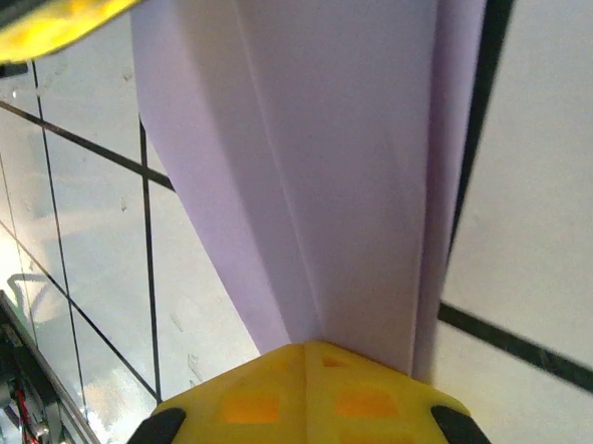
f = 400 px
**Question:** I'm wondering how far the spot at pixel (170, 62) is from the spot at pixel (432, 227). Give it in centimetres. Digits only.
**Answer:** 8.2

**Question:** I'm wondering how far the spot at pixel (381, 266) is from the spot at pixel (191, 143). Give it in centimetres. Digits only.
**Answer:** 6.3

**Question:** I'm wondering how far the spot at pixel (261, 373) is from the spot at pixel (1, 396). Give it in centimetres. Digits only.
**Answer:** 39.5

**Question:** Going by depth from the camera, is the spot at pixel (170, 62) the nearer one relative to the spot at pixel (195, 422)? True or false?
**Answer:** False.

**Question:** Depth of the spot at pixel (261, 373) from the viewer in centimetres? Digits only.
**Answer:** 7.5

